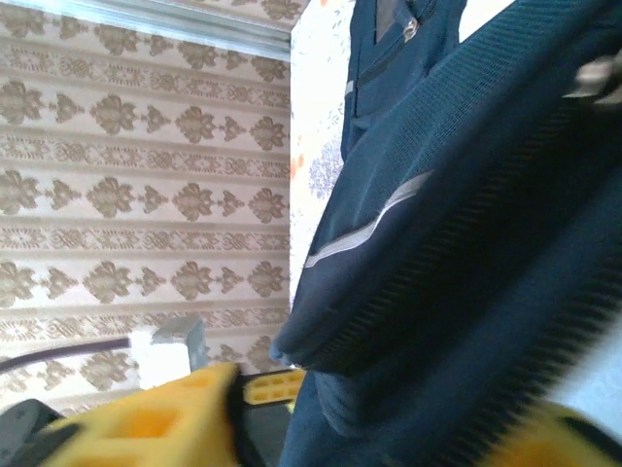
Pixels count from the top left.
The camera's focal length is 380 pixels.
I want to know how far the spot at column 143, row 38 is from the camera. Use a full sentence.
The depth at the spot at column 143, row 38 is 66.4 centimetres.
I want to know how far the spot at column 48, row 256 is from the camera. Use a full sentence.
The depth at the spot at column 48, row 256 is 59.1 centimetres.
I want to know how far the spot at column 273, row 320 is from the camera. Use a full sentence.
The depth at the spot at column 273, row 320 is 72.6 centimetres.
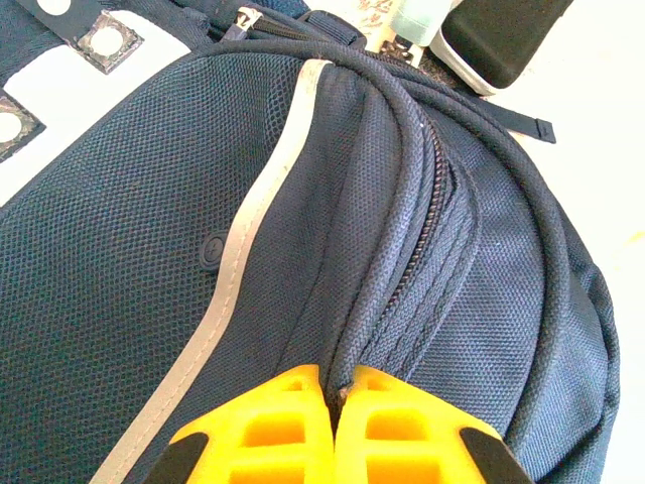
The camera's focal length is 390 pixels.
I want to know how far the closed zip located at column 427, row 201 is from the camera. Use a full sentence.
The depth at the closed zip located at column 427, row 201 is 9.8 centimetres.
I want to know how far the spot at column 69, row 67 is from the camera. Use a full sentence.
The depth at the spot at column 69, row 67 is 17.9 centimetres.
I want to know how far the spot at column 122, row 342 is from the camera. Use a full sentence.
The depth at the spot at column 122, row 342 is 13.1 centimetres.
